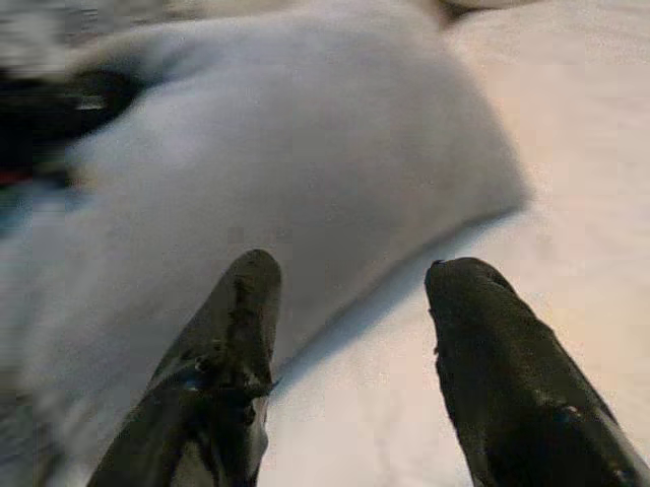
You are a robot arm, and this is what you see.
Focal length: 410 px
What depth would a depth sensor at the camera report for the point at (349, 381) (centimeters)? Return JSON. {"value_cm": 28.4}
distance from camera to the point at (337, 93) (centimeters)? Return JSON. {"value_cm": 27.1}
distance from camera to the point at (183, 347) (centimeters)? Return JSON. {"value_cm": 6.7}
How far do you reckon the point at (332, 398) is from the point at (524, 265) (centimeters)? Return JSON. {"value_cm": 17.7}
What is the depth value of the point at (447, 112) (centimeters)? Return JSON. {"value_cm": 30.8}
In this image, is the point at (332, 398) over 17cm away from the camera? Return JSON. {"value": true}
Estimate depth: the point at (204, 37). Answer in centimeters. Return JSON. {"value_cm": 25.7}
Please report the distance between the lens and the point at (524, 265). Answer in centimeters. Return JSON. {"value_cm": 31.8}
